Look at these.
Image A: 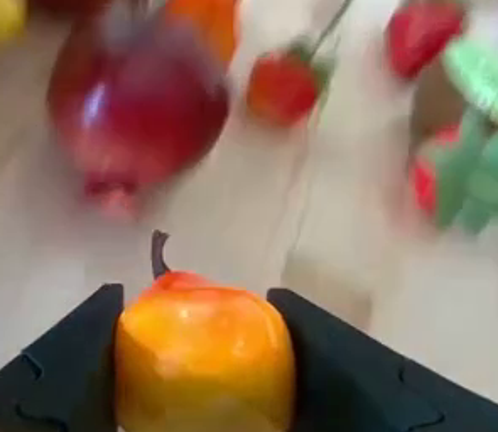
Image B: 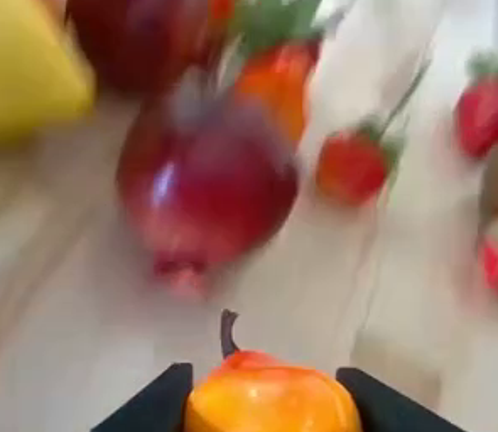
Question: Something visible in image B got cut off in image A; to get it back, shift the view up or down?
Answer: up

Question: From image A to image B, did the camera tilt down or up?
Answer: up

